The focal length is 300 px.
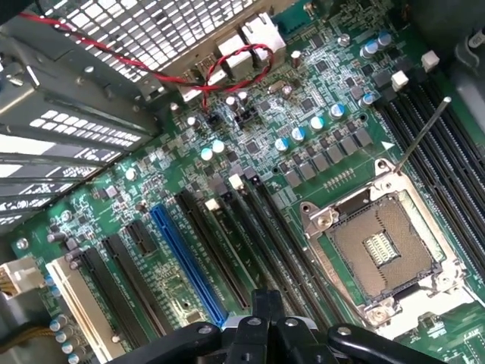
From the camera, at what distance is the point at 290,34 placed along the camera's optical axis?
197 mm

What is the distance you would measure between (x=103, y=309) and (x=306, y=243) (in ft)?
0.510

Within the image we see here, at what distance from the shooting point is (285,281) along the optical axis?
201 mm

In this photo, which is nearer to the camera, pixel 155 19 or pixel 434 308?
pixel 155 19

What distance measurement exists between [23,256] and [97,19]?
7.63 inches

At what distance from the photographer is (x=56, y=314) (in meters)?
0.221

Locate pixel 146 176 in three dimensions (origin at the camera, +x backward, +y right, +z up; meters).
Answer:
(-0.213, -0.068, 0.007)

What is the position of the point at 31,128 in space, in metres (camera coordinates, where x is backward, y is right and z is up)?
(-0.120, -0.086, 0.023)

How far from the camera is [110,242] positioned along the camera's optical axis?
205mm

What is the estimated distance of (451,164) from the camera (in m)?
0.190

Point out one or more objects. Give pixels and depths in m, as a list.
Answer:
- empty silver CPU socket [378, 250]: 0.198 m
- green motherboard [250, 129]: 0.204 m

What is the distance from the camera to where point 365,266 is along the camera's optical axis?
19.7 centimetres

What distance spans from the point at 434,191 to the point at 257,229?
4.53 inches

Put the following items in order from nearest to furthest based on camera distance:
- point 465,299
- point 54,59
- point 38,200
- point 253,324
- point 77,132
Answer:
point 253,324 < point 54,59 < point 77,132 < point 465,299 < point 38,200

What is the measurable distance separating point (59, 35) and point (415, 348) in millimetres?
263

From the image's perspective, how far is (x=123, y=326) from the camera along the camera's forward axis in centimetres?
20.7

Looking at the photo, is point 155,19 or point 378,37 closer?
point 155,19

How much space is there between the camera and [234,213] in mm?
204
